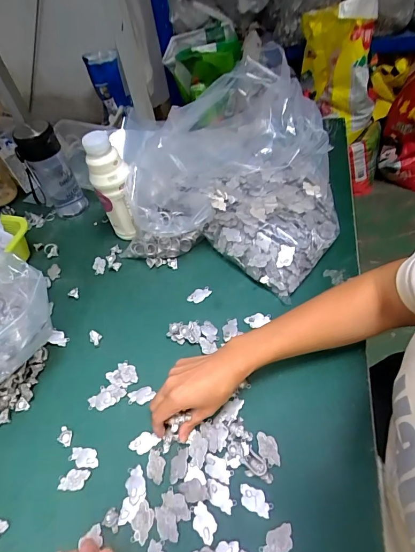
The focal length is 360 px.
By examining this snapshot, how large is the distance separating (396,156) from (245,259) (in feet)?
4.79

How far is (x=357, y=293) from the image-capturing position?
42.6 centimetres

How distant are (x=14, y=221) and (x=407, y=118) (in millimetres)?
1599

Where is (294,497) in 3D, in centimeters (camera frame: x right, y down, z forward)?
(9.3, 23.7, 38.3)

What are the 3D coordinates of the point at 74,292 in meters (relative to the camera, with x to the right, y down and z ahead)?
(-0.227, 0.028, 0.612)

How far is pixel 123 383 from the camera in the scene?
1.615 feet

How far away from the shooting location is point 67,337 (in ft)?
1.83

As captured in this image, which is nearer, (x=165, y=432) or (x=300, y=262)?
(x=165, y=432)

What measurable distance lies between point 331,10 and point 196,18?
661 mm

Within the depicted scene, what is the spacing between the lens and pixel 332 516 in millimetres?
367

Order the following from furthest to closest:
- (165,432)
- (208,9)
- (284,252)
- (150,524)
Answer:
(208,9), (284,252), (165,432), (150,524)

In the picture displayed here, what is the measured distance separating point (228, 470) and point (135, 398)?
151 millimetres

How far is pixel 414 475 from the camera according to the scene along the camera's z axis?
0.26 m

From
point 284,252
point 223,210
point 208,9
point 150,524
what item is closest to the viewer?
point 150,524

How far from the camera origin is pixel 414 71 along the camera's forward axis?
1.58m

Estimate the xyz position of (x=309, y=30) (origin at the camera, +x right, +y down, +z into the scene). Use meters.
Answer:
(0.395, -0.953, 1.391)

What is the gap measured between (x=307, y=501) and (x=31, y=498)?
1.032ft

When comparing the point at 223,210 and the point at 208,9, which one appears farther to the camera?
the point at 208,9

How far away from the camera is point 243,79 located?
1.919 ft

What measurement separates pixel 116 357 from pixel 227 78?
0.49 meters

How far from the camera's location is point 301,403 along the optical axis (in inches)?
17.44

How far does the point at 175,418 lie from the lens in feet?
1.39

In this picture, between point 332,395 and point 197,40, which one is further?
point 197,40
